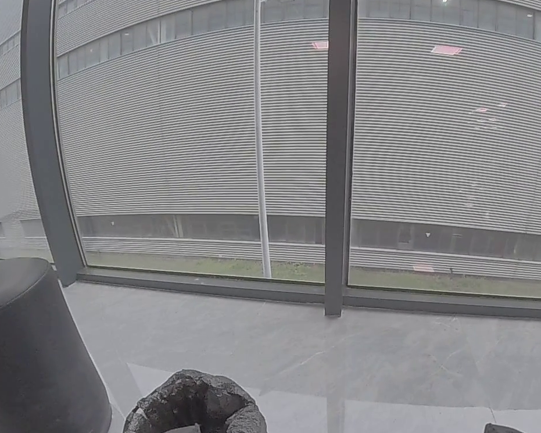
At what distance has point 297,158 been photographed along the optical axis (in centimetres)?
113.3

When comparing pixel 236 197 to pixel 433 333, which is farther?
pixel 236 197

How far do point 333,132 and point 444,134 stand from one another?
387 millimetres

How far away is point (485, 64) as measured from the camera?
813mm

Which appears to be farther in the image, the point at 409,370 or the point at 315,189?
the point at 315,189

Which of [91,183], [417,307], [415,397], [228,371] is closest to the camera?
[415,397]

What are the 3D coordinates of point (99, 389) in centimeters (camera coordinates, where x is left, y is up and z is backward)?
(46.4, -41.1, -66.0)

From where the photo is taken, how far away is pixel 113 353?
3.150ft

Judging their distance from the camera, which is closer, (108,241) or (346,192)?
(346,192)

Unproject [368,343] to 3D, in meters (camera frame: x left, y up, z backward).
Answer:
(-0.321, -0.422, -0.911)

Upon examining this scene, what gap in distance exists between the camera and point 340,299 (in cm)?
105.4

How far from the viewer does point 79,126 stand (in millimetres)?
1417

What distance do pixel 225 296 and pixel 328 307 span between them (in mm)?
476

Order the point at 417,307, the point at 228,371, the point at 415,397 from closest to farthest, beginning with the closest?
the point at 415,397, the point at 228,371, the point at 417,307

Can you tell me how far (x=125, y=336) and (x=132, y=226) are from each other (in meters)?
0.58

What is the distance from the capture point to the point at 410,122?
0.95m

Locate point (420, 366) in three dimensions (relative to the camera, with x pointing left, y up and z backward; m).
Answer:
(-0.454, -0.454, -0.768)

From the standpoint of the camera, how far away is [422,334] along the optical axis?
91.7cm

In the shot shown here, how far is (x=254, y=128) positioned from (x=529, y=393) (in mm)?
1297

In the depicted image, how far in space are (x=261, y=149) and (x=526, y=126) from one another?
3.162 ft

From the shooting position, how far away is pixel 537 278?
905mm

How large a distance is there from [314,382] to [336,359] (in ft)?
0.40

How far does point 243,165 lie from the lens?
120.6 centimetres
